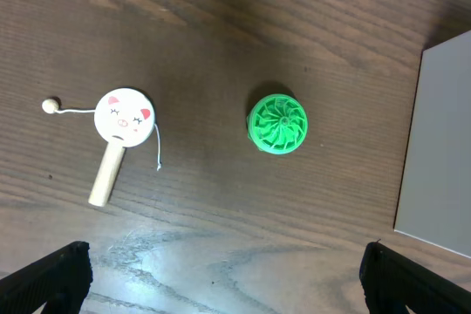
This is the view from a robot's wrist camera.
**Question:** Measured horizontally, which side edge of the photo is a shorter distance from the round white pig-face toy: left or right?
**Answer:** left

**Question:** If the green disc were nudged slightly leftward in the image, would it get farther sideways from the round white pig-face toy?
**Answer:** no

